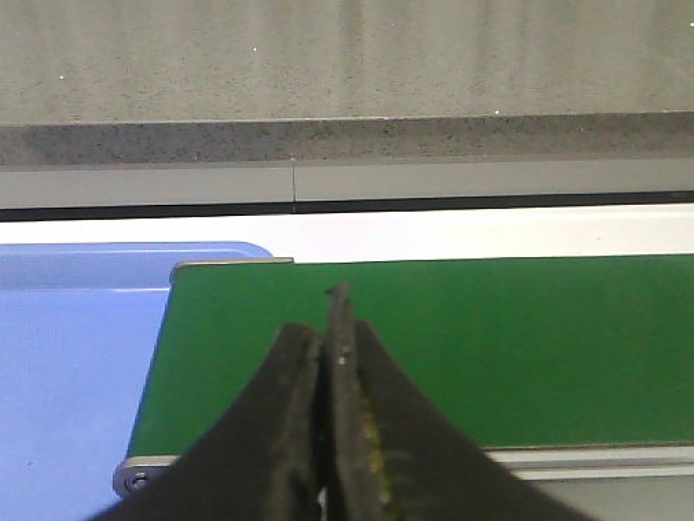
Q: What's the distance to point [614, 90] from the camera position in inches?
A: Approx. 24.2 inches.
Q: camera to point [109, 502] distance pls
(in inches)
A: Approx. 14.7 inches.
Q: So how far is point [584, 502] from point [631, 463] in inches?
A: Approx. 2.6 inches.
